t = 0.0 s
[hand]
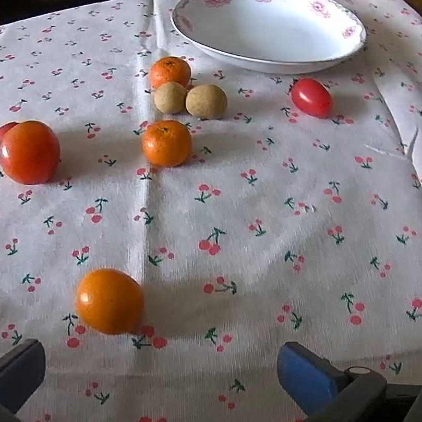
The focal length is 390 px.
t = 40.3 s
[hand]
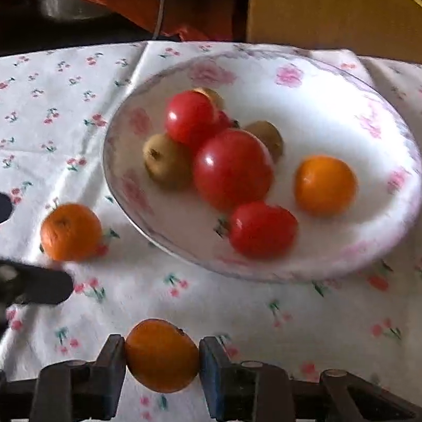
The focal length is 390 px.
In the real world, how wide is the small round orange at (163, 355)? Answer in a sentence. Edge to edge, the small round orange at (163, 355) spans 2.9 cm.
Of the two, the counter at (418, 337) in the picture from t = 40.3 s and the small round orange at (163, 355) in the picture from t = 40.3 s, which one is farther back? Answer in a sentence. Of the counter at (418, 337) in the picture from t = 40.3 s and the small round orange at (163, 355) in the picture from t = 40.3 s, the more remote from the camera is the counter.
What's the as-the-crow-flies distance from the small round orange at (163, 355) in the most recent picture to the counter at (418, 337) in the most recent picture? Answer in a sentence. As the crow flies, the small round orange at (163, 355) in the most recent picture to the counter at (418, 337) in the most recent picture is 12.7 cm.
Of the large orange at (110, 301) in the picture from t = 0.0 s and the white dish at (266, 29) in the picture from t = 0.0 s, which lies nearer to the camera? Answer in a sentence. Comparing how far the large orange at (110, 301) in the picture from t = 0.0 s and the white dish at (266, 29) in the picture from t = 0.0 s are from the camera, the nearer is the large orange.
